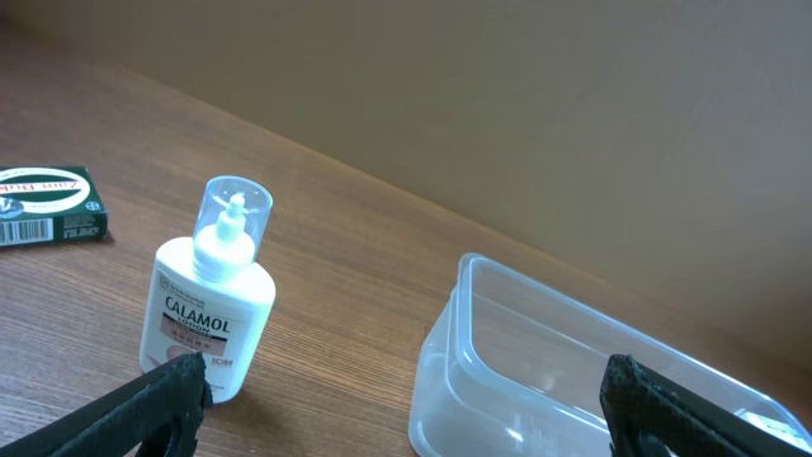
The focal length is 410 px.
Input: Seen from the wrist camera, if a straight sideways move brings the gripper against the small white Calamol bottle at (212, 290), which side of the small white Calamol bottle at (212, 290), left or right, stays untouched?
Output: left
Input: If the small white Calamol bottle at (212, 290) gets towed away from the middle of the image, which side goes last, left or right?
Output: right
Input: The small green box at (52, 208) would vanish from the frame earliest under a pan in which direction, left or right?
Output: right
